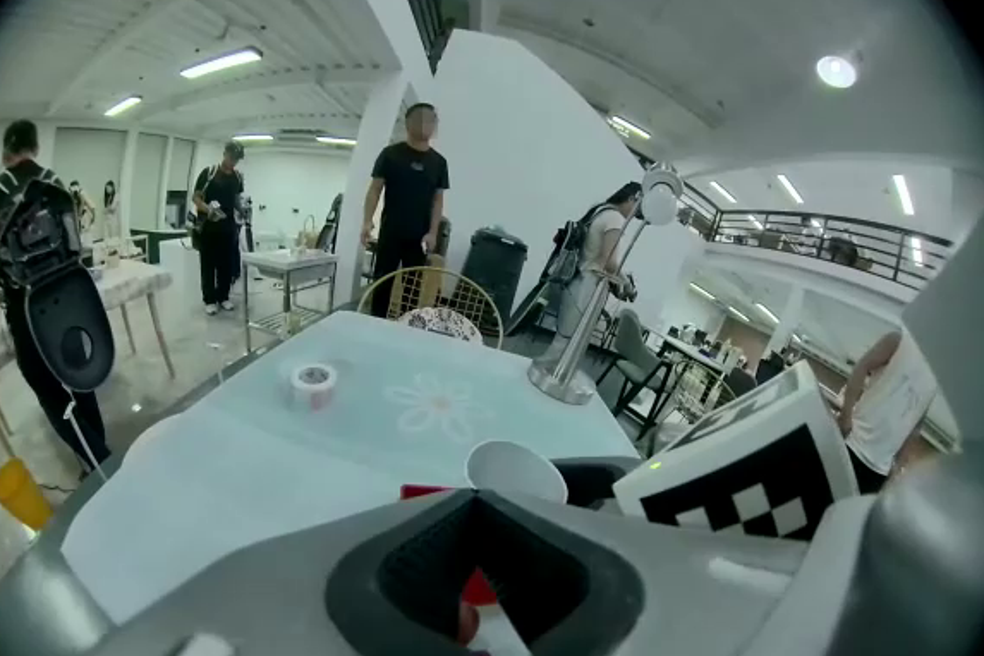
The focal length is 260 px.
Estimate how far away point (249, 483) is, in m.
0.178
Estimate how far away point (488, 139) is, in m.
2.353
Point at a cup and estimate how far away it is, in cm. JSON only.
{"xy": [505, 467], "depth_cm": 19.9}
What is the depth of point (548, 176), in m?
2.498
